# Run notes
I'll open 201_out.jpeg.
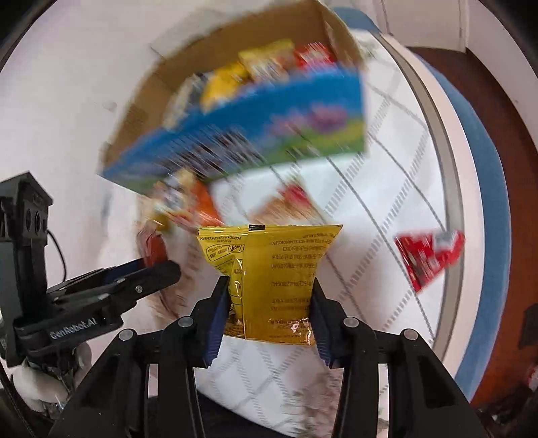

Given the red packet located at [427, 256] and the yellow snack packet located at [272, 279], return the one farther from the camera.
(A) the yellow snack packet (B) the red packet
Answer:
(B)
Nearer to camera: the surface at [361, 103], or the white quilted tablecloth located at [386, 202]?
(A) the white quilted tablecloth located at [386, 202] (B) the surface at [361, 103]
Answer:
(B)
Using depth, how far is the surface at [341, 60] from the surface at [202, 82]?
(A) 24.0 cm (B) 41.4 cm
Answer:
(A)
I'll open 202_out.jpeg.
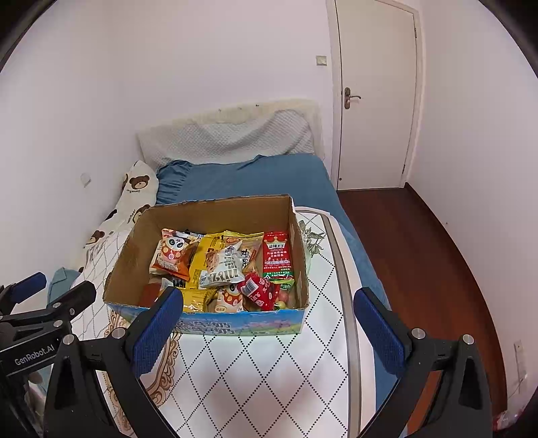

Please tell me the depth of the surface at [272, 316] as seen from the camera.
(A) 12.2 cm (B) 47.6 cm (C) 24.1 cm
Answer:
(C)
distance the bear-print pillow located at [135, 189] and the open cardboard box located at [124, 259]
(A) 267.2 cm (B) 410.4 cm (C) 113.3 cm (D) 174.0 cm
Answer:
(C)
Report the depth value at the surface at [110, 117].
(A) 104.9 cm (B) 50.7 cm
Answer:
(A)
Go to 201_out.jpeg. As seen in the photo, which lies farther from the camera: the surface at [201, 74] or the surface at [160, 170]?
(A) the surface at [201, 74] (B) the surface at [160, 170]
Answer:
(A)
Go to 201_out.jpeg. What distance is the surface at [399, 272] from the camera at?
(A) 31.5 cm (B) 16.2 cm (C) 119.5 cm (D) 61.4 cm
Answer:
(B)
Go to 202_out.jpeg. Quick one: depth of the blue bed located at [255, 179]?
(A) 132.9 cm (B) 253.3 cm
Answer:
(A)
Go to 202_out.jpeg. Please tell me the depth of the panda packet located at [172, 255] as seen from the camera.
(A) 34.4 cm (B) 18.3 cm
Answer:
(A)
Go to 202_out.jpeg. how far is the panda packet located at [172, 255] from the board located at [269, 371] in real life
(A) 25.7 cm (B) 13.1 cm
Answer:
(A)
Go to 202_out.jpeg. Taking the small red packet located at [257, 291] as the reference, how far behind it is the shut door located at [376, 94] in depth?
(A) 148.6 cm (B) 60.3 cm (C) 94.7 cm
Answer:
(C)
